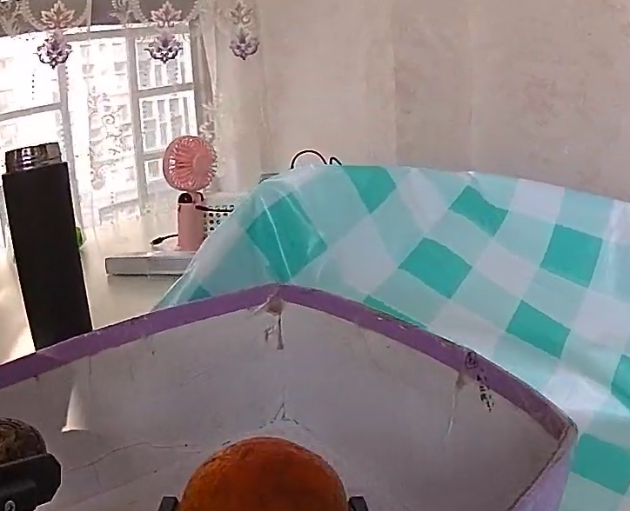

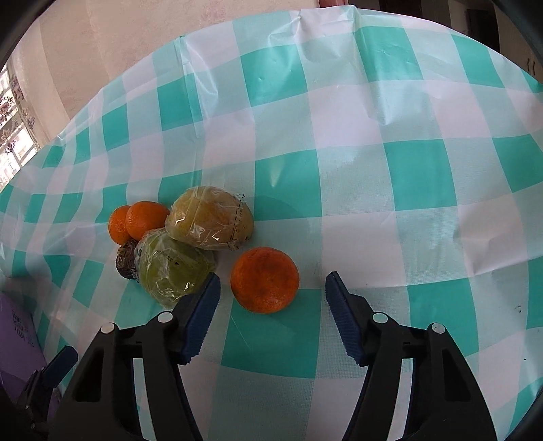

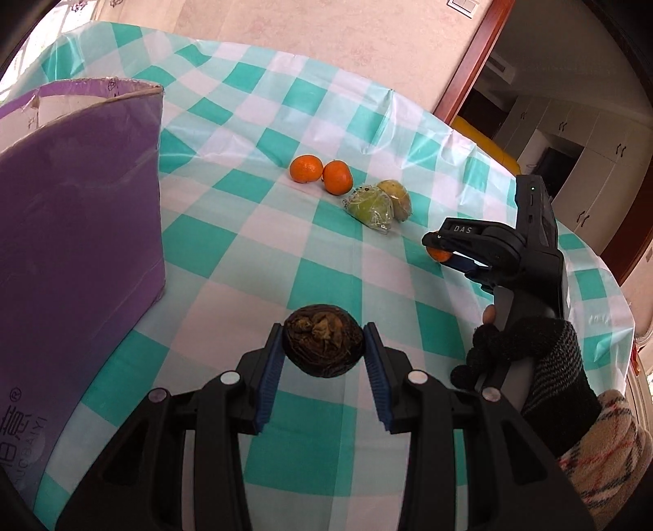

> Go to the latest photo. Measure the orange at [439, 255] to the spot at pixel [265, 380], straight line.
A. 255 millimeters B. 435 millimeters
A.
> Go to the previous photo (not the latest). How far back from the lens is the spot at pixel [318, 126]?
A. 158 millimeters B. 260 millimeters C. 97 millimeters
A.
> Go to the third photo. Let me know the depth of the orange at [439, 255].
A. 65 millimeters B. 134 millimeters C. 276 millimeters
C.
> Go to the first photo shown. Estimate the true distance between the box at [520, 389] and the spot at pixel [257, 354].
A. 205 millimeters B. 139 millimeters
A.
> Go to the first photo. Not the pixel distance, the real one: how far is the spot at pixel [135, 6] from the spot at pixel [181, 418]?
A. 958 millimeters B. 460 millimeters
A.
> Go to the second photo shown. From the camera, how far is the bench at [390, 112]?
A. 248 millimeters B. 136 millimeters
B.
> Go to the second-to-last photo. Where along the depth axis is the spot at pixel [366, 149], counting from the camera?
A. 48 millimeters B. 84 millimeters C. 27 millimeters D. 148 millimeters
D.
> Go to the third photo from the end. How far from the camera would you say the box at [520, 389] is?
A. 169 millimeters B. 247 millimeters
B.
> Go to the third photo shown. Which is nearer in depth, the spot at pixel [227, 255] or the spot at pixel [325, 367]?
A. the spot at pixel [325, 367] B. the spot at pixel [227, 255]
A.
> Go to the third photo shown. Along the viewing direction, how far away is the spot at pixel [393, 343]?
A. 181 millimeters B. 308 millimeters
A.
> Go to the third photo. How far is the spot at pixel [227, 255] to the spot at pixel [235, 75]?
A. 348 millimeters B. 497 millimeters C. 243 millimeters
A.
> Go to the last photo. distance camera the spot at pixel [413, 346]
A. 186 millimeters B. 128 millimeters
A.
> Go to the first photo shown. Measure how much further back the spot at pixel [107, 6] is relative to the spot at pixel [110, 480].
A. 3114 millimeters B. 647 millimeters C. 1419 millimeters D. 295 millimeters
B.
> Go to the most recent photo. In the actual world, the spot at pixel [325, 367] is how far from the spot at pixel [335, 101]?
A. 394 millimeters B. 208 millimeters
A.
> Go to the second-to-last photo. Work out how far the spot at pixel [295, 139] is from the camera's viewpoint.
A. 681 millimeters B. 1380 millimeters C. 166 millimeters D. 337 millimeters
C.
